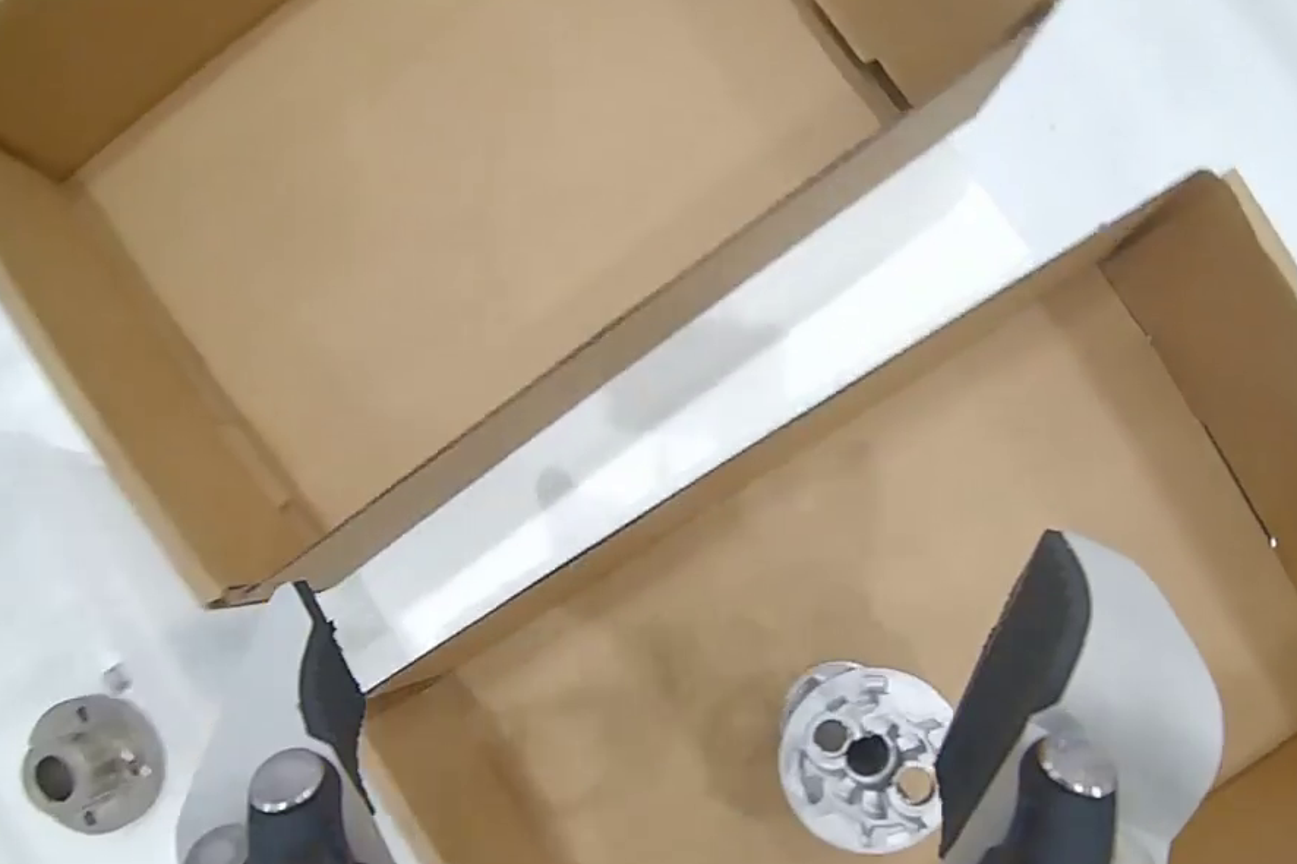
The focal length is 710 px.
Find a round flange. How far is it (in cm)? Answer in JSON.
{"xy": [91, 771], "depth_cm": 26.2}
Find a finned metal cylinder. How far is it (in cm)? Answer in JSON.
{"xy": [865, 759], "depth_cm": 23.2}
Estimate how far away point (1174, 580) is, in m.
0.27
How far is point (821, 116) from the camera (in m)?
0.27
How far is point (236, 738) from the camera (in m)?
0.09
